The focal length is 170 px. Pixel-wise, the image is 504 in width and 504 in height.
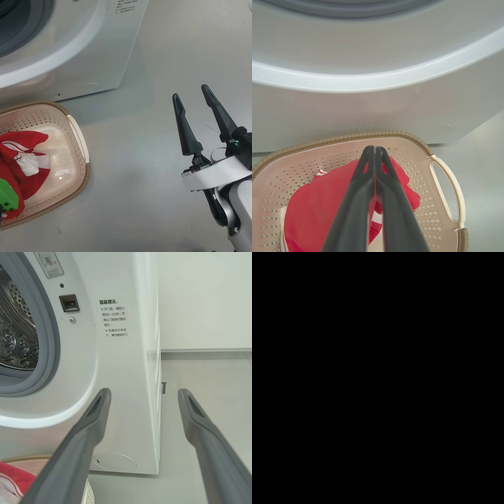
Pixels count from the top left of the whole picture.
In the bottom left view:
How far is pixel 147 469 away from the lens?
426mm

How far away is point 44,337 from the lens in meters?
0.262

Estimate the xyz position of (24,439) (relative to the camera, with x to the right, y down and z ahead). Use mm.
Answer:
(-245, 147, 413)

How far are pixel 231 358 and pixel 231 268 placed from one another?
1.433 feet

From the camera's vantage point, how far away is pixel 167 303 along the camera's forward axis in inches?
29.84

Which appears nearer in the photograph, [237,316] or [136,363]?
[136,363]

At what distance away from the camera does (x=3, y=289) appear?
2.047 feet

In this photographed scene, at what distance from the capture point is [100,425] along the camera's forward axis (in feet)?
0.276

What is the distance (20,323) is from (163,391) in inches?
24.54

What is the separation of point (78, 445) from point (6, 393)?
0.356m

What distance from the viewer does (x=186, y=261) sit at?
0.657 m

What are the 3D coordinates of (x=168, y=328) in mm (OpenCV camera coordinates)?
(203, -238, 819)

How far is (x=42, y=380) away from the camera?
31.4 cm

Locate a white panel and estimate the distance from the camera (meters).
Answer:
[218, 297], 0.704 meters

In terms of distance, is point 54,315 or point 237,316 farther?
point 237,316

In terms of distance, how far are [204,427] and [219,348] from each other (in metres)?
0.883

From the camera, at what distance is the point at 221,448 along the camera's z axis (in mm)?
64

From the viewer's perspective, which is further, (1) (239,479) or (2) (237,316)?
(2) (237,316)
